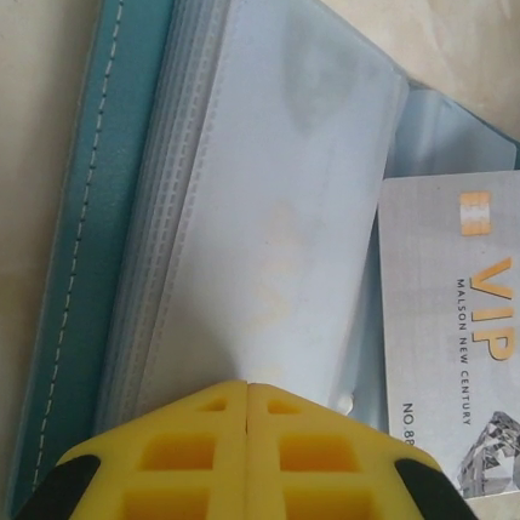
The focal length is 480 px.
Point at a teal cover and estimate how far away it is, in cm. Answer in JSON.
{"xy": [136, 4], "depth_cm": 8.0}
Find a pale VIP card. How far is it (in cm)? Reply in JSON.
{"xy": [475, 244], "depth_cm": 12.5}
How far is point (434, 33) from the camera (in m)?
0.148
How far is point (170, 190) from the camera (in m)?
0.081
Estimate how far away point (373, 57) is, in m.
0.105
